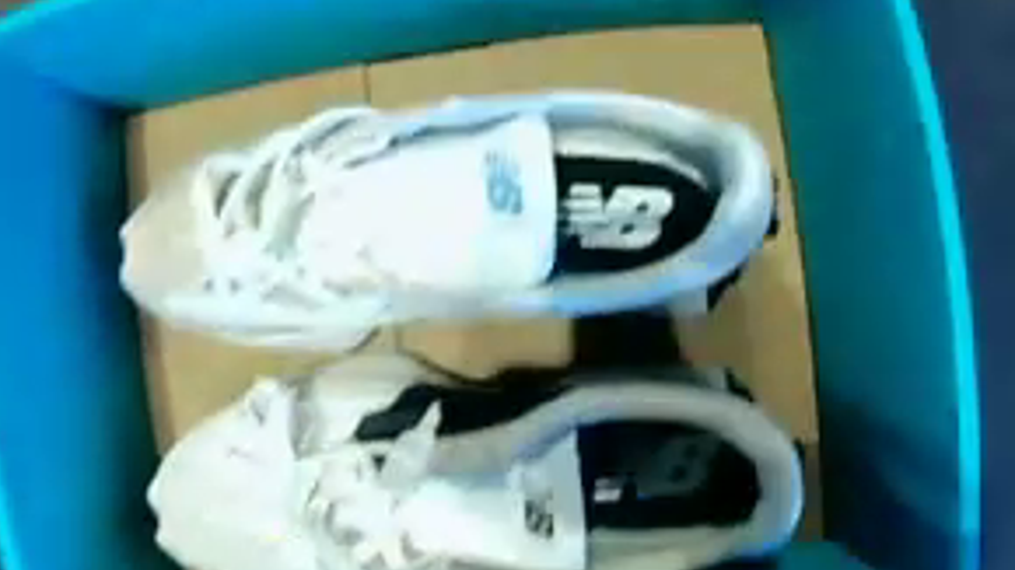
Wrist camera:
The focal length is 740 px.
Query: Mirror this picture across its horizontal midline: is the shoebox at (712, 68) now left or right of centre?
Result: Right
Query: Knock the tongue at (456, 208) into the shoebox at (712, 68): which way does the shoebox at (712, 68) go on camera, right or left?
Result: Right
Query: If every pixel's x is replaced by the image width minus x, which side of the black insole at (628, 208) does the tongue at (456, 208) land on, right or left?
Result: Right
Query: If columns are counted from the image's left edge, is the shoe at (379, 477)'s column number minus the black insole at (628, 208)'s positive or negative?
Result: Negative
